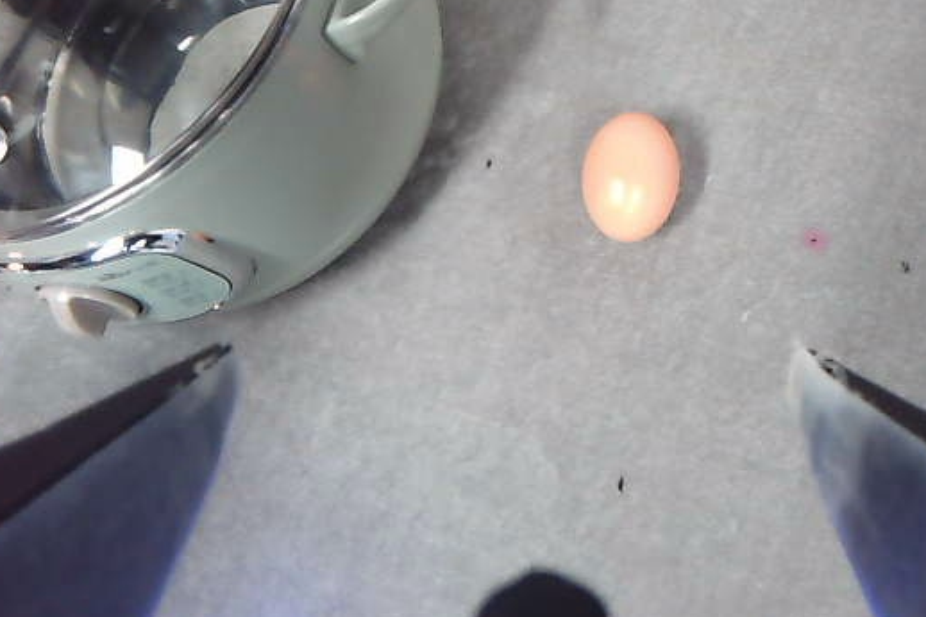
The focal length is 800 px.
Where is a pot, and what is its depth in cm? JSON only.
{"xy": [193, 83], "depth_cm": 44.3}
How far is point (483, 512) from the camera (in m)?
0.349
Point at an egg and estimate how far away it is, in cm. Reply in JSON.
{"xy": [631, 169], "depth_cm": 34.4}
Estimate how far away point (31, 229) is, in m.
0.295
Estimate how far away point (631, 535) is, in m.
0.329
